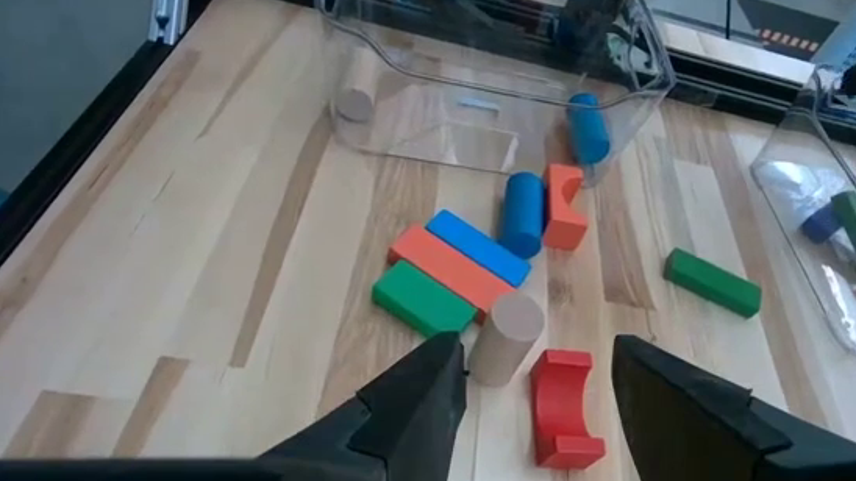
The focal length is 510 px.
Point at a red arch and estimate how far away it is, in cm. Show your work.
Position in the image: (566, 405)
Edge pixels: (564, 351), (571, 469)
Size in pixels = sqrt((571 - 564)**2 + (469 - 351)**2) = 118 px
Real size ~ 6.5 cm
Distance from the camera = focal length * real size / size in pixels = 510 * 6.5 / 118 = 28.1 cm
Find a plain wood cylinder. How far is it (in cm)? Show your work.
Position in the image: (508, 338)
Edge pixels: (483, 325), (526, 354)
Size in pixels = sqrt((526 - 483)**2 + (354 - 325)**2) = 52 px
Real size ~ 2.8 cm
Distance from the camera = focal length * real size / size in pixels = 510 * 2.8 / 52 = 27.5 cm
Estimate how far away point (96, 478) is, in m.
0.036
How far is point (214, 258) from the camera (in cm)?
31.1
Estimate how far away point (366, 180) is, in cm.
37.9
